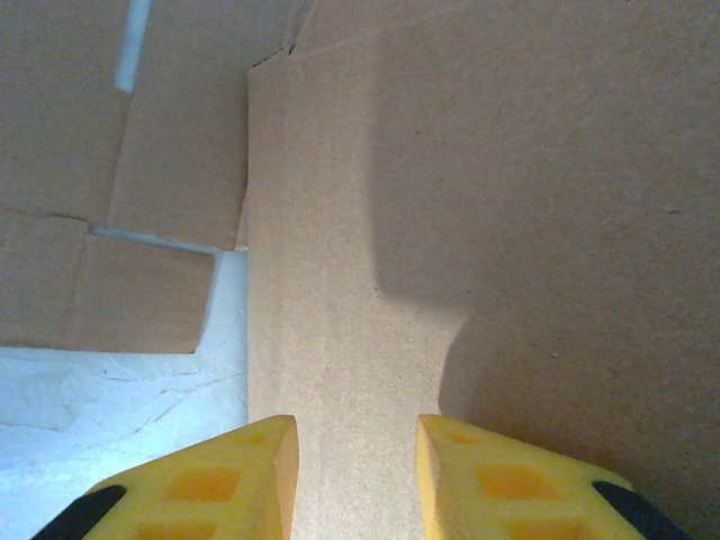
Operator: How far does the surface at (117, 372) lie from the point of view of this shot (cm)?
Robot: Approx. 17.5 centimeters
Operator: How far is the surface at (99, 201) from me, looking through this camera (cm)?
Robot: Approx. 16.1 centimeters
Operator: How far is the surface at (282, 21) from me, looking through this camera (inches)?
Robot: Approx. 7.2 inches
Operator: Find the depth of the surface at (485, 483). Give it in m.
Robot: Approx. 0.066 meters
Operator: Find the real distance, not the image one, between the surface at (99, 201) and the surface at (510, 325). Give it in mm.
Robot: Approx. 151 millimeters
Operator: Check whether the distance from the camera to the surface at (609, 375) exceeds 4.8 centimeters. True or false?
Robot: True
